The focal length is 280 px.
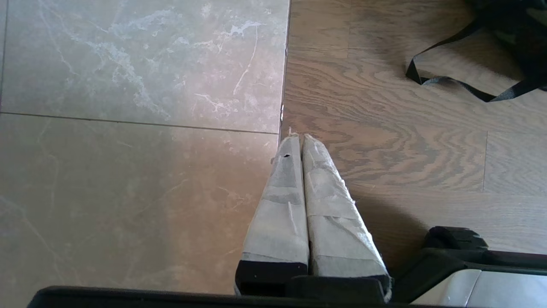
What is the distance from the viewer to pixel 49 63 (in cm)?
58.4

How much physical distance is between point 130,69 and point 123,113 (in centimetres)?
9.3

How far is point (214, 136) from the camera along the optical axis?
580 millimetres

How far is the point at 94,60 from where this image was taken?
58.1 centimetres

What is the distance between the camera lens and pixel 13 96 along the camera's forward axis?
0.59m

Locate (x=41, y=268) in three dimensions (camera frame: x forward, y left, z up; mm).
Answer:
(595, 510, -238)

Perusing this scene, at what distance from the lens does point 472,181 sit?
0.58 m

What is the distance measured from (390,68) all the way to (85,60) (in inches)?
25.47

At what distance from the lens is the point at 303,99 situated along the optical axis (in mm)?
581

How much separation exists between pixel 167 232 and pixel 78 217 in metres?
0.20

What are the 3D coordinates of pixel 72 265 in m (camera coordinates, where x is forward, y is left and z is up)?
(0.593, 0.440, -0.231)

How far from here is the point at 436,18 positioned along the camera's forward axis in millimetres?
578

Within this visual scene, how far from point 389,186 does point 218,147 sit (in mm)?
370

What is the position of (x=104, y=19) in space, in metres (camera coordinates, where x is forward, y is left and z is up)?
(0.580, 0.364, 0.297)

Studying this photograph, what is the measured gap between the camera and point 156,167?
0.58 meters

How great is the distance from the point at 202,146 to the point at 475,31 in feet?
2.03

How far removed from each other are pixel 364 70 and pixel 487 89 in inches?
10.28

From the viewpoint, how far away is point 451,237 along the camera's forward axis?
49.7 cm
